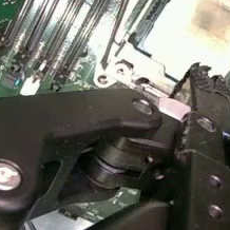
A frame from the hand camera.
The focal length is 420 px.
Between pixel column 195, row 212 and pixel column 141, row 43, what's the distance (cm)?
13.2 cm
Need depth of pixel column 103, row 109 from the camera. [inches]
4.1 in
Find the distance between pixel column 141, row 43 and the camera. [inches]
7.8 in
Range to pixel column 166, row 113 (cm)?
12.8 cm
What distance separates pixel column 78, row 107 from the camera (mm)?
100 mm
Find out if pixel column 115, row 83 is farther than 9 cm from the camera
yes
